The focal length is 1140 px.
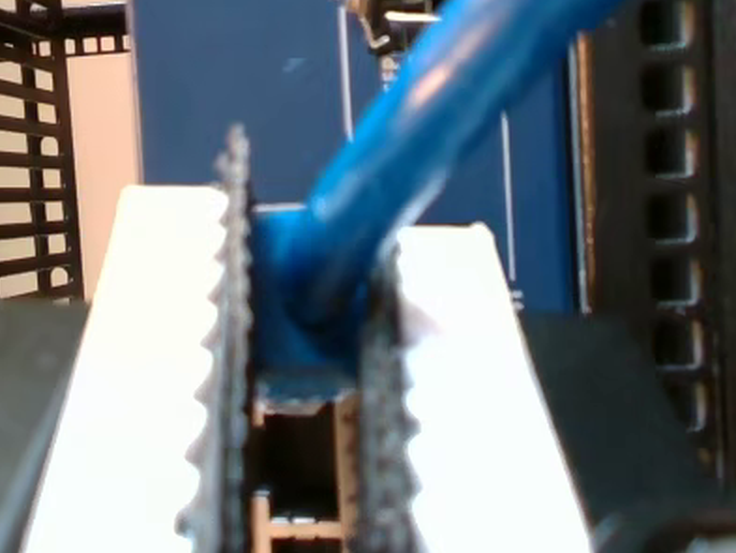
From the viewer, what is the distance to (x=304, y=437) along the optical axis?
11.9cm

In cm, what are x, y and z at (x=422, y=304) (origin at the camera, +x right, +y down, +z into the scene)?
(0.5, 0.2, 9.5)

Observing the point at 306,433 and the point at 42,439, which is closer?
the point at 42,439

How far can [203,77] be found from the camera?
0.12 metres

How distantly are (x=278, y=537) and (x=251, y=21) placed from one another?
53mm

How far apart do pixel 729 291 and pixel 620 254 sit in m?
0.01

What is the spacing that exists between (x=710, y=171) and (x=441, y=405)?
39 millimetres

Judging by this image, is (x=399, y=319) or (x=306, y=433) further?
(x=306, y=433)

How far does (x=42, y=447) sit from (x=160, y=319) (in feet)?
0.06

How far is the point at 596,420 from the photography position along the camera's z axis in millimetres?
83

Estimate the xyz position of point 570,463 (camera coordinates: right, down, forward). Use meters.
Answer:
(0.014, 0.013, 0.078)

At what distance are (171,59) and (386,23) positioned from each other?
0.073ft

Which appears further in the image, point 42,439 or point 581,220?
point 581,220

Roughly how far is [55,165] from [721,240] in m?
0.46

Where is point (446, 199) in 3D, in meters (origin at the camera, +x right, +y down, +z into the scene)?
(0.008, -0.008, 0.116)

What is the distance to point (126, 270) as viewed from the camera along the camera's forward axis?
97 millimetres

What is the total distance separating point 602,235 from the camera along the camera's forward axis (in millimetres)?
106

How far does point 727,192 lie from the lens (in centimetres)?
10.5

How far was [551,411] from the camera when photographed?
0.08m

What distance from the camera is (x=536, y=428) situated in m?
0.08

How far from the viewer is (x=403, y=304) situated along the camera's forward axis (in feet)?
0.31
